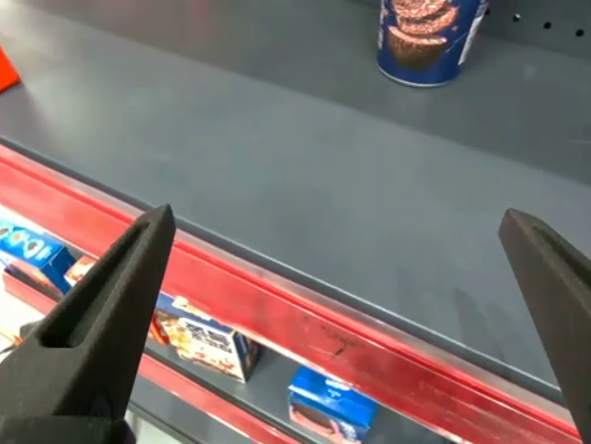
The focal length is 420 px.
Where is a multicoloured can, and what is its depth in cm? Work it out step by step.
Position in the image: (425, 26)
Opposite edges: (379, 43), (471, 43)
Size in pixels = 471 - 379 = 92 px
Physical size: about 6.7 cm
Depth = focal length * physical size / size in pixels = 420 * 6.7 / 92 = 30.6 cm
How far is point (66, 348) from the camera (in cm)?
7.4
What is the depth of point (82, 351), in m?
0.07
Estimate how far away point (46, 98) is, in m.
0.31
